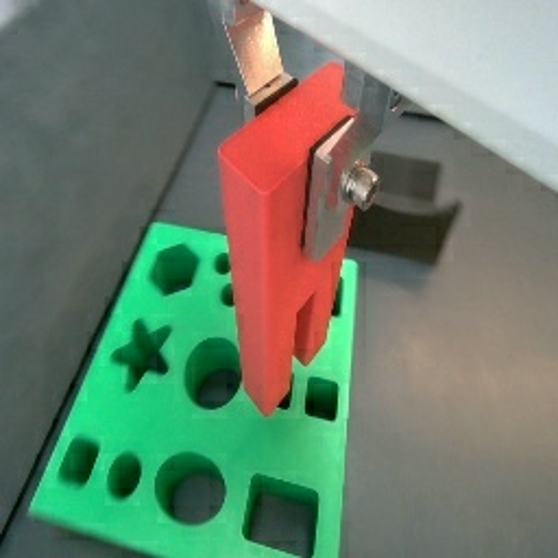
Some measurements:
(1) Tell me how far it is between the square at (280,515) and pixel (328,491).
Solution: 6.0 centimeters
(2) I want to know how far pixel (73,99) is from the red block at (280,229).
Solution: 34.7 centimeters
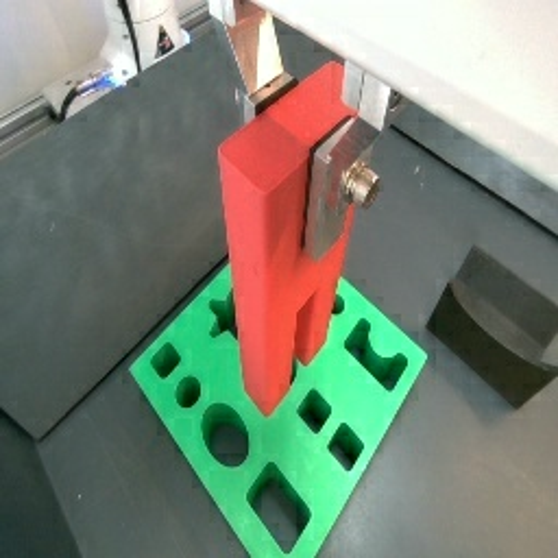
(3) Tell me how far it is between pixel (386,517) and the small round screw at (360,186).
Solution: 31.7 centimeters
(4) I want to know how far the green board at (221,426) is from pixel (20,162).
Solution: 30.5 centimeters
